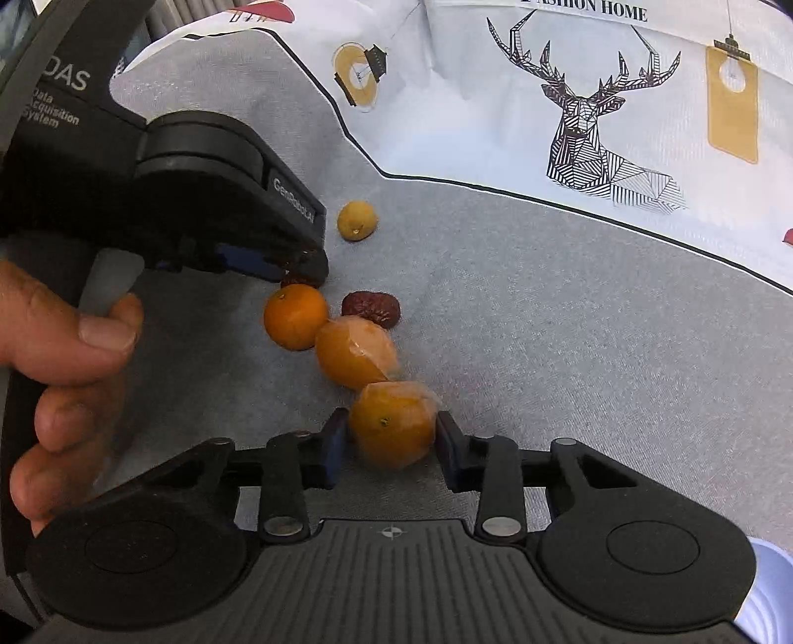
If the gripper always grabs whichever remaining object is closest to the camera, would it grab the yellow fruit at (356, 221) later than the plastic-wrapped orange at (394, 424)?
yes

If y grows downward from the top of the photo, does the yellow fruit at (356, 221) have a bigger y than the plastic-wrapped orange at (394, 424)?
no

